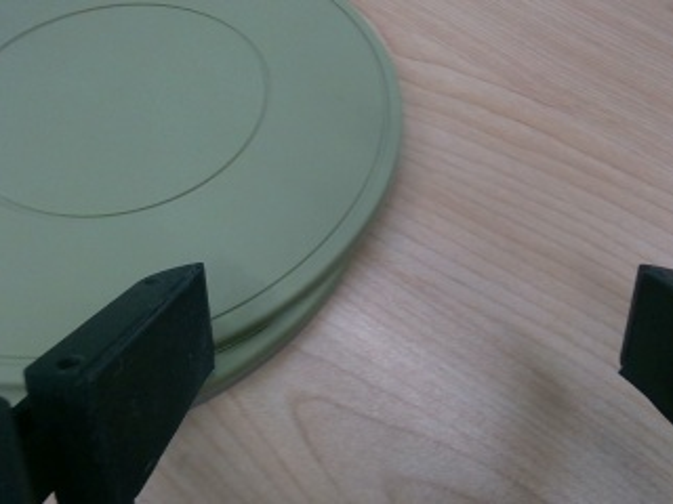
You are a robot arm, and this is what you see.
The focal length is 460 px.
**Depth estimate for the point at (653, 412), please.**
10.8 cm

**Could you estimate how far the point at (354, 435) is from the camera?**
10.7 cm

**Give the depth of the point at (503, 391) relative to the camera.**
11.1 cm

**At what distance from the camera does the point at (381, 347) appear?**
11.6 cm

